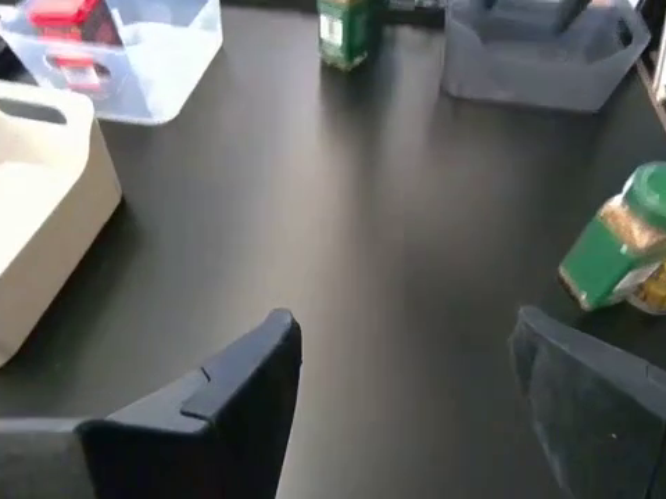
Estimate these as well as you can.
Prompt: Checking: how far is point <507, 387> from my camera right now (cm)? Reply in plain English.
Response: Seen from the camera, point <507, 387> lies at a depth of 29.6 centimetres.

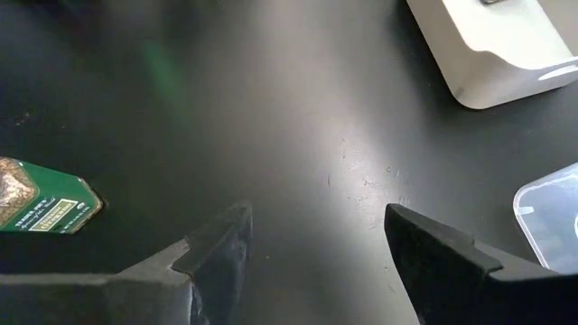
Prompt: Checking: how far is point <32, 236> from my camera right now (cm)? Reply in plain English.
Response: Seen from the camera, point <32, 236> lies at a depth of 28.7 centimetres.

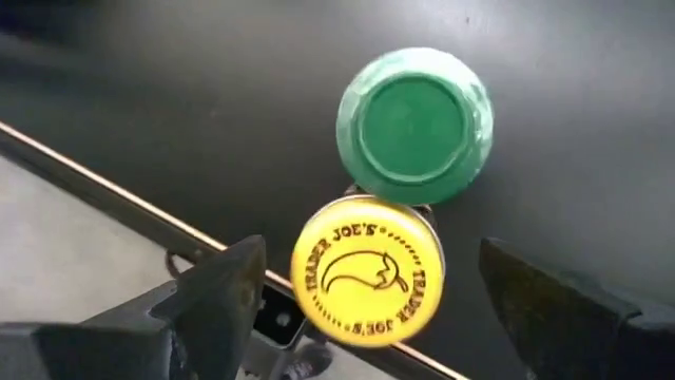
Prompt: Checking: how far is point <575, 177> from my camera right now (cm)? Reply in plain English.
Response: Seen from the camera, point <575, 177> lies at a depth of 18.3 centimetres.

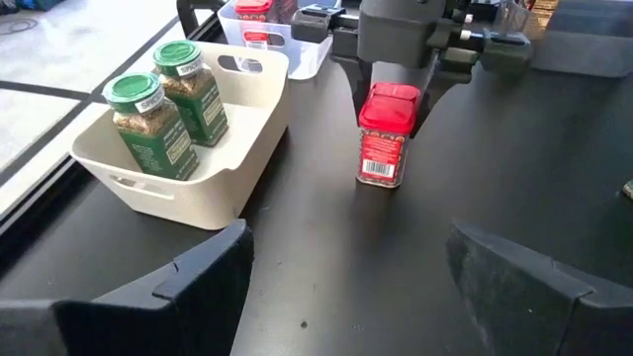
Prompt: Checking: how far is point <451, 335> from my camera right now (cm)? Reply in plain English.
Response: Seen from the camera, point <451, 335> lies at a depth of 24.2 centimetres.

